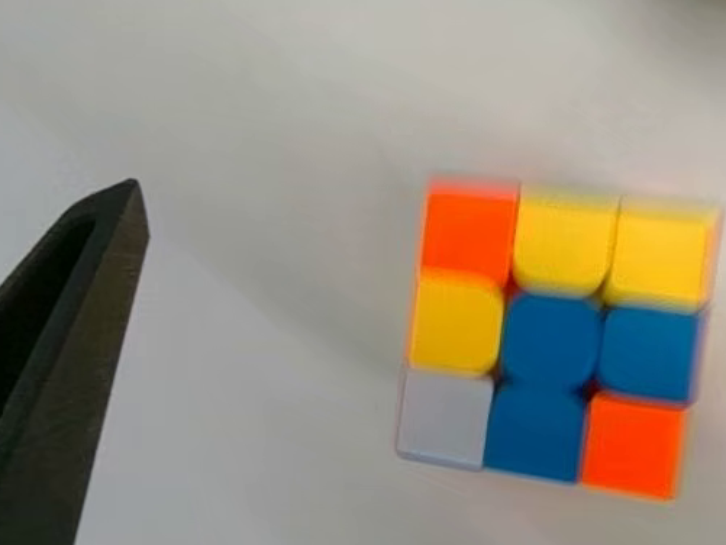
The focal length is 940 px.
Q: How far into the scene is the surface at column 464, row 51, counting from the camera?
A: around 27.3 cm
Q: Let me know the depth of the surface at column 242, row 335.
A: around 28.2 cm
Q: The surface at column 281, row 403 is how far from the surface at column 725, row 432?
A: around 12.5 cm
